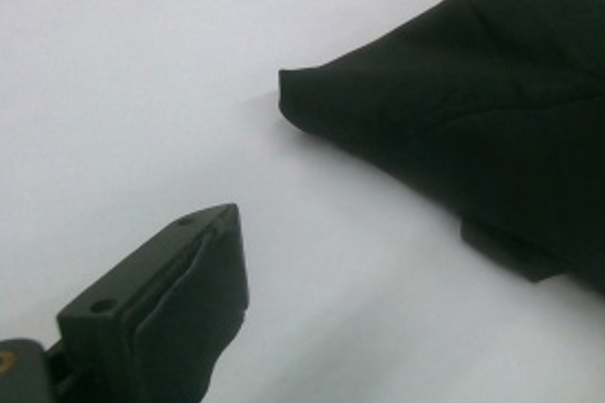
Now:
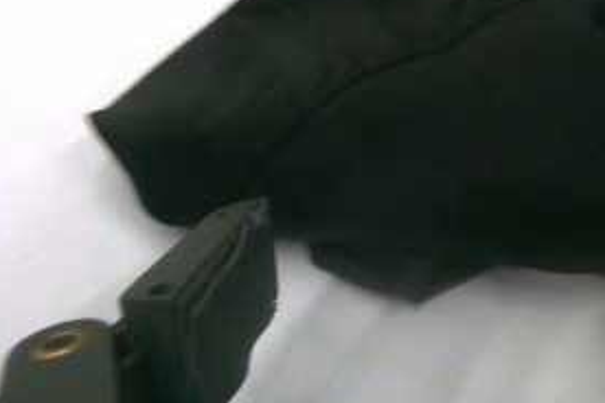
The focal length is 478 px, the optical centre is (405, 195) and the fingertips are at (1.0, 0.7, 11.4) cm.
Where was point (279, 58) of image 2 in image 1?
[421, 75]
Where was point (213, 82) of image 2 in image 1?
[367, 78]
